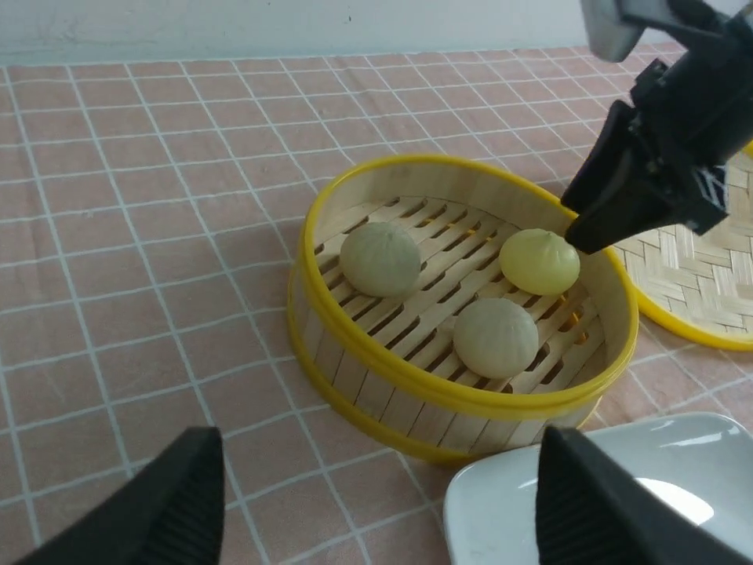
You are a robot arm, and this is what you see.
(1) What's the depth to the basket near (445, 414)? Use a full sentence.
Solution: In this image, the depth of the basket near (445, 414) is roughly 38.0 centimetres.
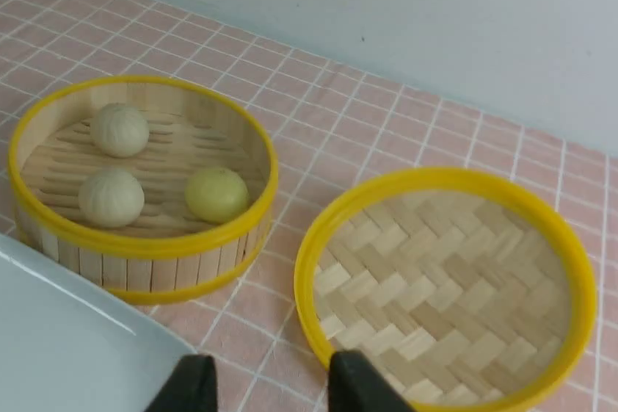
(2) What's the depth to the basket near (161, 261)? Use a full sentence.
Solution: In this image, the depth of the basket near (161, 261) is roughly 50.7 centimetres.
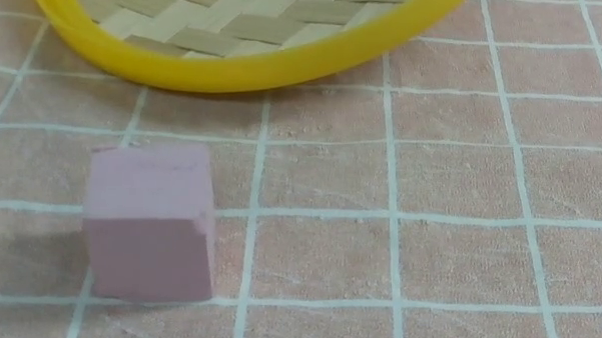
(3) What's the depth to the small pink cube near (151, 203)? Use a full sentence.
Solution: In this image, the depth of the small pink cube near (151, 203) is roughly 26.3 centimetres.
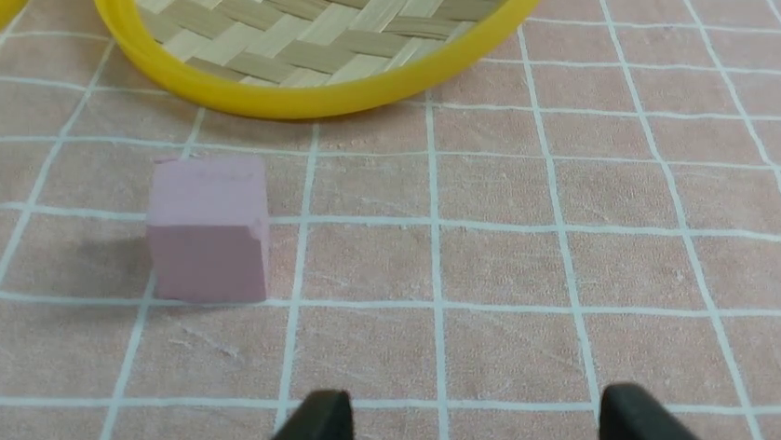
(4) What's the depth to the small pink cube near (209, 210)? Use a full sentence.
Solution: In this image, the depth of the small pink cube near (209, 210) is roughly 26.4 centimetres.
